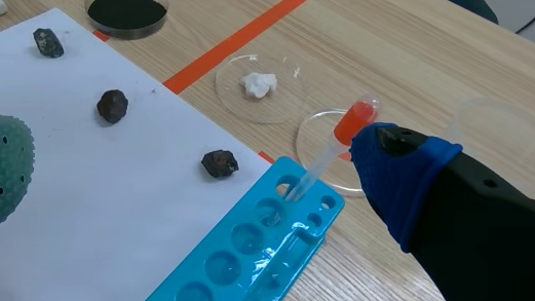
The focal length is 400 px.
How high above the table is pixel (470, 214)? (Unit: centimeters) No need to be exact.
~22 cm
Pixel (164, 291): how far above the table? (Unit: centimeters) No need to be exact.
~5 cm
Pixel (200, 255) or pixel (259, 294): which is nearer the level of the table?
pixel (259, 294)
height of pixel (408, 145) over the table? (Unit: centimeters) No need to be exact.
~22 cm
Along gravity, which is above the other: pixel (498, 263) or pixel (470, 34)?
pixel (498, 263)
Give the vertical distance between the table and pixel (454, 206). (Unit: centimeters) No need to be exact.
~22 cm
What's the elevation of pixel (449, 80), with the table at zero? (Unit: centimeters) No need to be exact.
~0 cm
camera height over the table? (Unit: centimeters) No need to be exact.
~29 cm
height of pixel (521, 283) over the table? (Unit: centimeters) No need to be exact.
~23 cm
